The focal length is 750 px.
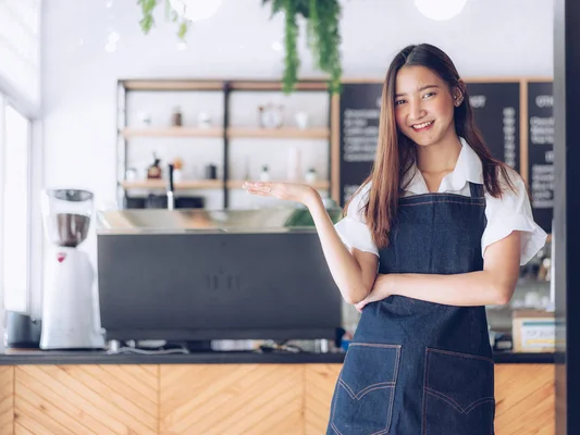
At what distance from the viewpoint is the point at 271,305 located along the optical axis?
8.09 ft

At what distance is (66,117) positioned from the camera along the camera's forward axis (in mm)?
4816

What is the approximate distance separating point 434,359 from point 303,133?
11.0 ft

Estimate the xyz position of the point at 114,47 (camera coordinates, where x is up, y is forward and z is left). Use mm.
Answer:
(1088, 4833, 1120)

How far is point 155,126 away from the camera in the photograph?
4.74 meters

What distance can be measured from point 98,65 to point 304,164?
1460 mm

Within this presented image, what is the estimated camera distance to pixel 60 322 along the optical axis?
100 inches

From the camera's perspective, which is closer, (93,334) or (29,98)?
(93,334)

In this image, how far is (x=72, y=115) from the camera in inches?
190

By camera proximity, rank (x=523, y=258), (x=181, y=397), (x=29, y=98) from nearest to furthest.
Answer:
(x=523, y=258)
(x=181, y=397)
(x=29, y=98)

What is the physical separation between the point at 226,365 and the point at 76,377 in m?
0.45

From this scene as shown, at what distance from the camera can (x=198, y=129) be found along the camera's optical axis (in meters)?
4.63

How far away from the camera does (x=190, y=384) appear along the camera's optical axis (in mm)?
2260

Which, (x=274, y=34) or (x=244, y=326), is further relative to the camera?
(x=274, y=34)

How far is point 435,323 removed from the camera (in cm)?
142

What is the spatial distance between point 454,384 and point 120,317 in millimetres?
1391

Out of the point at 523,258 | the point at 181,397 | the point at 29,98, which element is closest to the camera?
the point at 523,258

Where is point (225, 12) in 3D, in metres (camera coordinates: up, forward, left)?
(1.32, 4.86, 0.41)

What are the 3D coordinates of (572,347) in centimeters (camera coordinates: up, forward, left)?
(-27, 156, -59)

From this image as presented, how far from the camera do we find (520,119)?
465 cm

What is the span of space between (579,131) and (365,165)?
10.2 feet

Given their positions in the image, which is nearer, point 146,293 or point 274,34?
point 146,293

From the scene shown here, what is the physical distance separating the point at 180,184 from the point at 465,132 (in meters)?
3.24
